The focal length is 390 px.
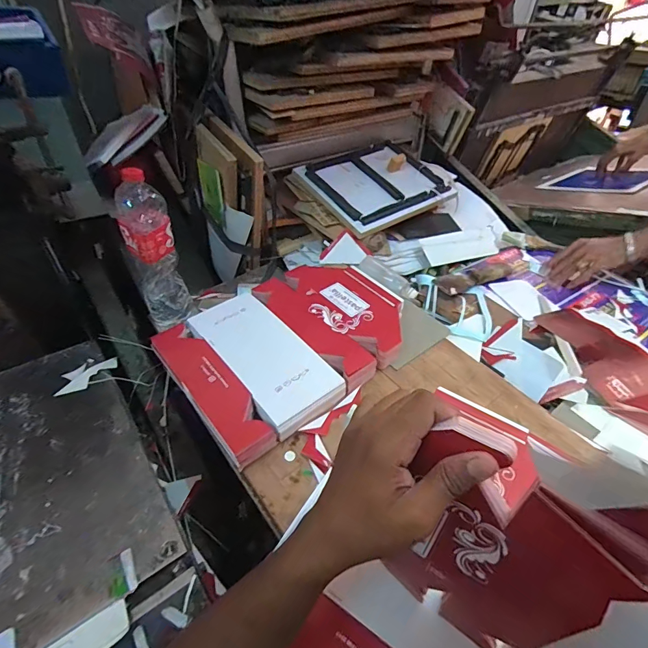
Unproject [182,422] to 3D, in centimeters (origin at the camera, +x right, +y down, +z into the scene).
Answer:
(-23.8, 16.5, 66.0)

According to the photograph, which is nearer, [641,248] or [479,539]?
[479,539]

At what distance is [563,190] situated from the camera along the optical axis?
4.156 ft

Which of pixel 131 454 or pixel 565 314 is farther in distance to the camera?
pixel 565 314

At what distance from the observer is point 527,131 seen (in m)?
1.394

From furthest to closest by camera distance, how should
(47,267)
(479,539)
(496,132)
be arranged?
(496,132)
(47,267)
(479,539)

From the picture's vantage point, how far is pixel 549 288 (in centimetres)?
85.7

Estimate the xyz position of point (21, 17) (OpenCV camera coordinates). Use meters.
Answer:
(-0.574, -0.583, 0.748)

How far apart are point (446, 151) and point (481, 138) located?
0.651 feet

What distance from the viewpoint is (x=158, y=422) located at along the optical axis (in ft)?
2.160

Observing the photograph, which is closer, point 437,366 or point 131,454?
point 131,454

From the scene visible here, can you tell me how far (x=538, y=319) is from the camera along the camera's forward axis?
0.762 meters

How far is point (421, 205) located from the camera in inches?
37.99

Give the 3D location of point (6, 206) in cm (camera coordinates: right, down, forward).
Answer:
(-53.7, -19.8, 66.7)

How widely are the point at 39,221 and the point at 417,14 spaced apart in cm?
85.4

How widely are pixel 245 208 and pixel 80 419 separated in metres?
0.503

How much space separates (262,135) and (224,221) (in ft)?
0.731

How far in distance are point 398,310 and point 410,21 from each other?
63.4cm

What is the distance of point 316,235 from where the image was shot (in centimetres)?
96.1

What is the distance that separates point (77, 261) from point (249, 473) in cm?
60.5

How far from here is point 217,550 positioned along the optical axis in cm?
59.5

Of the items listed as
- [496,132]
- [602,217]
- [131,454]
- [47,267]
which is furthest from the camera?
[496,132]

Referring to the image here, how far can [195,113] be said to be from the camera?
2.656ft
